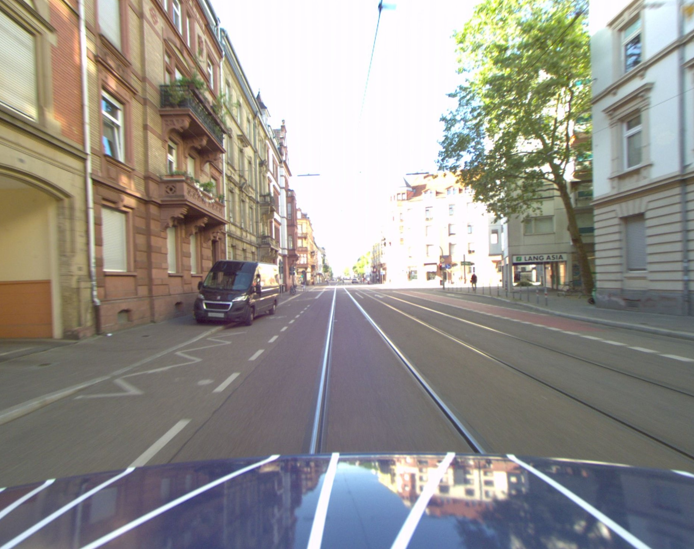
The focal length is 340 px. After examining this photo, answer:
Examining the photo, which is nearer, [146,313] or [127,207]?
[127,207]

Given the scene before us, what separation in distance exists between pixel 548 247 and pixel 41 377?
31612mm

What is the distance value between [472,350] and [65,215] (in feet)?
35.2

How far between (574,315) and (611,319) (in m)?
1.62

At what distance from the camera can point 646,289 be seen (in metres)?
12.6

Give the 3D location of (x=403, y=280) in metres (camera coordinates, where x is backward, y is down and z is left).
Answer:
(-65.25, 1.18, -10.56)

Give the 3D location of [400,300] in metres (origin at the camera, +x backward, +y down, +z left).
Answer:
(-23.25, 1.80, -3.54)

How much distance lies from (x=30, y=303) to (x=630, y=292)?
19607 millimetres

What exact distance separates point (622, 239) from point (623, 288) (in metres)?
1.85

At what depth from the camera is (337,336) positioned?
982 centimetres

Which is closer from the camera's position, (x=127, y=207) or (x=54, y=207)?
(x=54, y=207)

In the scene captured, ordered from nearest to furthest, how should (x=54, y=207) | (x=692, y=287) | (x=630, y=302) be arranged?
1. (x=54, y=207)
2. (x=692, y=287)
3. (x=630, y=302)

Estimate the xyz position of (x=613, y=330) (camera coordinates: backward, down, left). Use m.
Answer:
(-10.46, 1.67, -7.94)

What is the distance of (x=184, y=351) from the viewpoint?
337 inches

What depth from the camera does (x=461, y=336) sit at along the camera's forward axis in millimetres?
9347

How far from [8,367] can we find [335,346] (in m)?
6.90

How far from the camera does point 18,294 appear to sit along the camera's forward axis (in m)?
8.85

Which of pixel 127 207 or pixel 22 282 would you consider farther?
pixel 127 207

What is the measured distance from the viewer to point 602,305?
14.3 meters

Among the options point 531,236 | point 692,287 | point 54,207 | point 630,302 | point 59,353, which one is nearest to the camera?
point 59,353

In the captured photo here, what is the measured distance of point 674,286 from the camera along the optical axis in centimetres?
1138

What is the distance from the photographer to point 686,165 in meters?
11.0

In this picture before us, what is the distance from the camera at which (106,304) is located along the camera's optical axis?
32.9 feet
